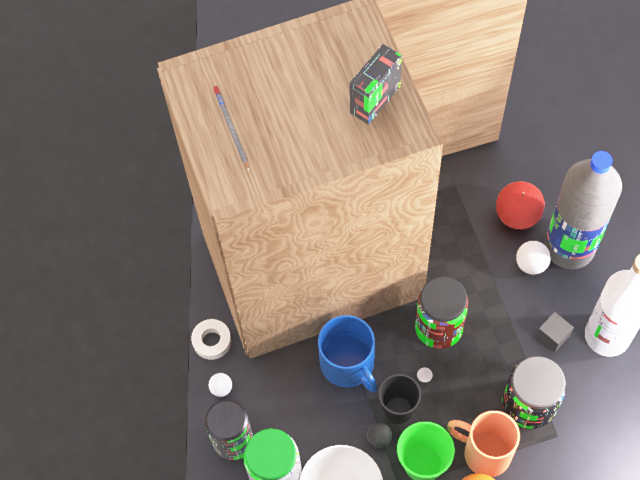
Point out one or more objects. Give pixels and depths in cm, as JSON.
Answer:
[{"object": "mug", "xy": [490, 440], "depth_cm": 197.2}]

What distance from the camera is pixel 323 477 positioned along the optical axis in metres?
1.96

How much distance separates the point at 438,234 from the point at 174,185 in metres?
1.08

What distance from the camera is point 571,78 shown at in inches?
88.82

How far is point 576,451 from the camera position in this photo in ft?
6.45

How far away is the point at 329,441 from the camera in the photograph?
198.6cm

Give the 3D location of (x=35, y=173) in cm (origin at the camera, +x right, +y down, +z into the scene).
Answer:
(-71.1, -16.6, 307.0)

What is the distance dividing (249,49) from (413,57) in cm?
31.0

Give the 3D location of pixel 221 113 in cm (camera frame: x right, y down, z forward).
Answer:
(-13.0, -16.7, 162.7)

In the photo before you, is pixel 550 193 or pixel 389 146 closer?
pixel 389 146

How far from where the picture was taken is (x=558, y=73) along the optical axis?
2261 millimetres

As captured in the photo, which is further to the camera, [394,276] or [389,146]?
[394,276]

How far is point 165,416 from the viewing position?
9.180ft

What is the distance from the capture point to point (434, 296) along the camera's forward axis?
1.94 meters

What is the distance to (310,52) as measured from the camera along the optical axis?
5.456 feet

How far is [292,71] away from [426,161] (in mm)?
217

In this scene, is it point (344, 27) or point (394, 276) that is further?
point (394, 276)

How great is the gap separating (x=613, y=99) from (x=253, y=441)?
926 mm
